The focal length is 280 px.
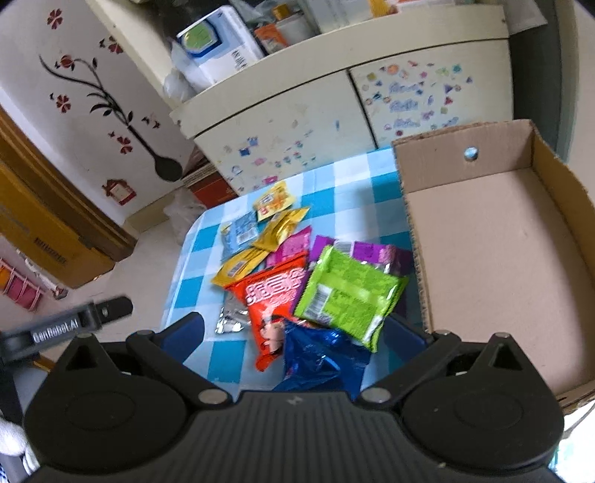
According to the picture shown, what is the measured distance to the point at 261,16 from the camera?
0.319m

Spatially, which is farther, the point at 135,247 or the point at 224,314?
the point at 135,247

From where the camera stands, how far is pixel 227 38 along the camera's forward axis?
0.304 metres

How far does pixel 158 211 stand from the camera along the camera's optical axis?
4.016 ft

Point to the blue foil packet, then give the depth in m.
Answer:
(316, 357), 0.207 m

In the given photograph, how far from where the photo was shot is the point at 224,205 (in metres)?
0.527

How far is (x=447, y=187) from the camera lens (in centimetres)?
29.9

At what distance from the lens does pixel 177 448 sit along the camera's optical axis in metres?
0.038

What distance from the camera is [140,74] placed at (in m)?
0.697

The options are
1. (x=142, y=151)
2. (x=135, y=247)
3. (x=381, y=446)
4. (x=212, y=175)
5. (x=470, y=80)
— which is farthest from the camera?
(x=135, y=247)

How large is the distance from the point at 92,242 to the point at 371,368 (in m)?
1.499

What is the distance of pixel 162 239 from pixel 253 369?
106.2cm

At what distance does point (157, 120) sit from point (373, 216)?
2.972 feet

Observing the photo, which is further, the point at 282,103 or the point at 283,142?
the point at 283,142

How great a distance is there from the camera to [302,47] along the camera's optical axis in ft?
0.962

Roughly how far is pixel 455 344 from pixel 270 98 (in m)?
0.390

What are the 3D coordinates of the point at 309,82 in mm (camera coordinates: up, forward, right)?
(234, 336, 20)

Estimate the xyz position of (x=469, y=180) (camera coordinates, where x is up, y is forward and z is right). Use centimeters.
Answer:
(8.7, 28.8, 21.7)
